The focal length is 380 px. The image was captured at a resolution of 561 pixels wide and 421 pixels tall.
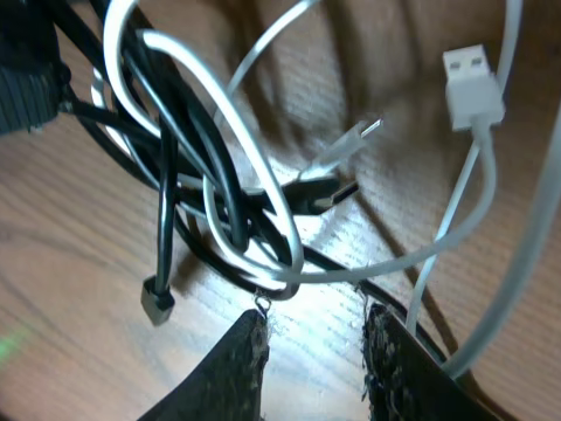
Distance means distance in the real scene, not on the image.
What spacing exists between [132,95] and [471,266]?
12.8 centimetres

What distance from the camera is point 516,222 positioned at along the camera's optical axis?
0.126 m

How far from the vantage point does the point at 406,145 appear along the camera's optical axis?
0.426 feet

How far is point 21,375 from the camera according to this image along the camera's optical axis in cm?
26.9

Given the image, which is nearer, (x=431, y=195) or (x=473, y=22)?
(x=473, y=22)

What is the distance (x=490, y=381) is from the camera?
15.2cm

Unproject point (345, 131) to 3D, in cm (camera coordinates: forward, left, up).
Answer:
(13.5, -2.4, 2.8)

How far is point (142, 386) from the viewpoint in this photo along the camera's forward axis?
22.9cm

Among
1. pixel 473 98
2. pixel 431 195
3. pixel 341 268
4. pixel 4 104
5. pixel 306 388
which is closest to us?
pixel 4 104

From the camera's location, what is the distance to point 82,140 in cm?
17.7

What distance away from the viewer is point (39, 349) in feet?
0.820

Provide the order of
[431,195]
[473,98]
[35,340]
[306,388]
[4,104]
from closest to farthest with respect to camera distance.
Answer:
[4,104] < [473,98] < [431,195] < [306,388] < [35,340]

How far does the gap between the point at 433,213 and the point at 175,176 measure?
0.090 metres

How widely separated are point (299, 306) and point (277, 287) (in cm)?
1.3

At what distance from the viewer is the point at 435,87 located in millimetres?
120

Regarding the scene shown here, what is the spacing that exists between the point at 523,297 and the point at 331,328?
78mm

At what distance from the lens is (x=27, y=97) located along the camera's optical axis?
0.074 m

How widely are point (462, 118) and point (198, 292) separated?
0.139m

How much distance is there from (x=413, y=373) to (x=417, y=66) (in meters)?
0.096

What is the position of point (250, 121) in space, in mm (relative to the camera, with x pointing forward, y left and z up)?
(146, 11, 34)

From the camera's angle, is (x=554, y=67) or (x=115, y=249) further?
(x=115, y=249)

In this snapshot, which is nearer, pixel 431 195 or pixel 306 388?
pixel 431 195

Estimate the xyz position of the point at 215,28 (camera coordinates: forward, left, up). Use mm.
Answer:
(138, 23, 66)
